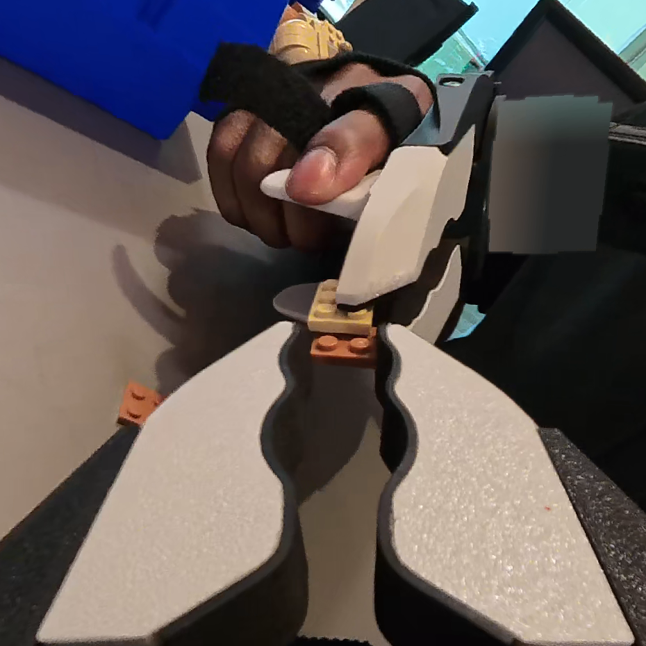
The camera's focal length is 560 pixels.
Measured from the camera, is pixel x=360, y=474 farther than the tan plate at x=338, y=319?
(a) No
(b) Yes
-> b
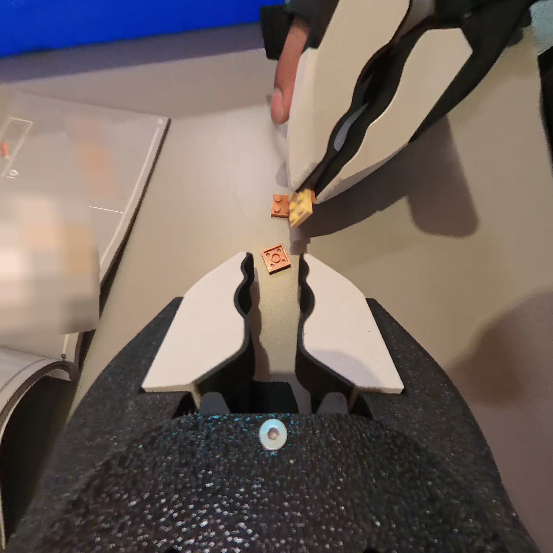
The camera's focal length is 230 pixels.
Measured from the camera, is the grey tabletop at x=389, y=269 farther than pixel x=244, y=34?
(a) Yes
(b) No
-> b
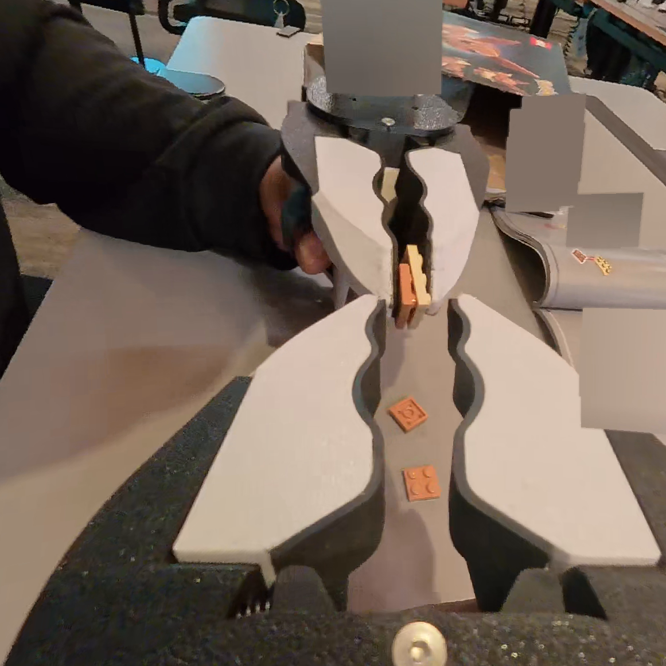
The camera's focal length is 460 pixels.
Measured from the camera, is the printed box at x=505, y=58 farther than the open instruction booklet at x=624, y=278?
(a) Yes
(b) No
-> a
